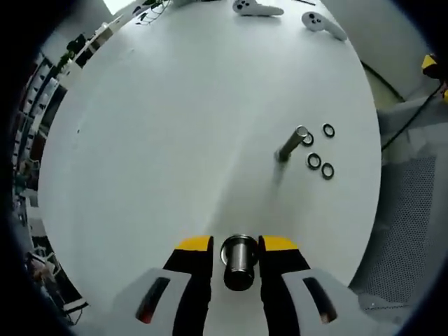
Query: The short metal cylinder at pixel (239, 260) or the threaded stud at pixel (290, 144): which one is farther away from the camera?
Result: Given the short metal cylinder at pixel (239, 260) and the threaded stud at pixel (290, 144), the farther one from the lens is the threaded stud.
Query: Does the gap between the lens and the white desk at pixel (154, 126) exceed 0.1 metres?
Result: Yes
